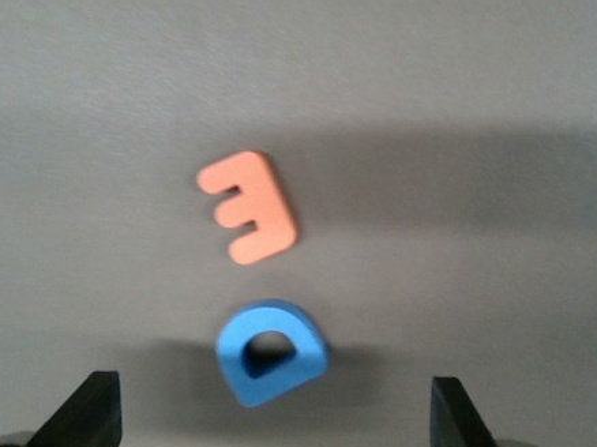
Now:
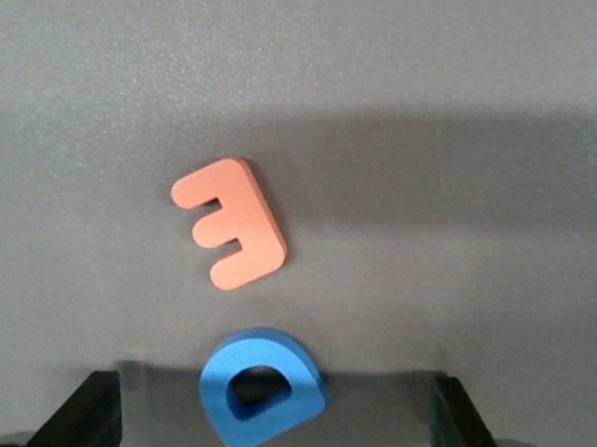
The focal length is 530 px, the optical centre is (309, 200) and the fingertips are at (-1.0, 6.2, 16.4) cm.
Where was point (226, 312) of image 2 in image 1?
[243, 284]
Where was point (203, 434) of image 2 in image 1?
[219, 389]
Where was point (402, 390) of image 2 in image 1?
[400, 360]
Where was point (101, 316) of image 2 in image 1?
[131, 287]
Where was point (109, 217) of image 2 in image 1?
[142, 200]
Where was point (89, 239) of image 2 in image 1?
[123, 219]
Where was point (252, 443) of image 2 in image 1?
[262, 399]
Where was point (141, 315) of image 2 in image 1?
[167, 286]
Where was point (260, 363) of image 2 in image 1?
[271, 329]
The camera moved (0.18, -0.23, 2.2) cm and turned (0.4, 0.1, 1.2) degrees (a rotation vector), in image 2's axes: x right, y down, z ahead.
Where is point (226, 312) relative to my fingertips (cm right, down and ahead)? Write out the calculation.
Same point in image 1: (243, 284)
Lens distortion: small
Corrected for the turn = (243, 284) rotated by (-0.4, -0.1, -1.2) degrees = (244, 289)
Parallax in y = 289 − 312 = -23 px
Pixels from centre = 289 − 200 = 89 px
Depth = (focal length × move down − pixels from centre × move ahead) / parallax = (530 × (-0.23) − 89 × 2.2) / (-23) = (-121.9 − 195.8) / (-23) = -317.7 / (-23) = 13.8 cm
Right of the camera = (x − centre x) × depth / focal length = (226 − 309) × 13.8 / 530 = -2.2 cm
Down from the camera = (y − centre y) × depth / focal length = (312 − 200) × 13.8 / 530 = 2.9 cm
Offset = (right, down, depth) − fingertips = (-2.2, 2.9, 13.8) − (-1.0, 6.2, 16.4) = (-1.2, -3.3, -2.6) cm
Between the fingers? no
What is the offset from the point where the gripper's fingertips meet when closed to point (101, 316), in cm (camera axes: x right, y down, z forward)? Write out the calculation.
Same point in image 1: (131, 287)
Lens distortion: small
Corrected for the turn = (131, 287) rotated by (-0.4, -0.1, -1.2) degrees = (132, 295)
Parallax in x = 132 − 101 = 31 px
Pixels from centre = 132 − 309 = -177 px
Depth = (focal length × move right − pixels from centre × move ahead) / parallax = (530 × 0.18 − (-177) × 2.2) / 31 = (95.4 − (-389.4)) / 31 = 484.8 / 31 = 15.6 cm
Right of the camera = (x − centre x) × depth / focal length = (101 − 309) × 15.6 / 530 = -6.1 cm
Down from the camera = (y − centre y) × depth / focal length = (316 − 200) × 15.6 / 530 = 3.4 cm
Offset = (right, down, depth) − fingertips = (-6.1, 3.4, 15.6) − (-1.0, 6.2, 16.4) = (-5.1, -2.8, -0.8) cm
Between the fingers? no
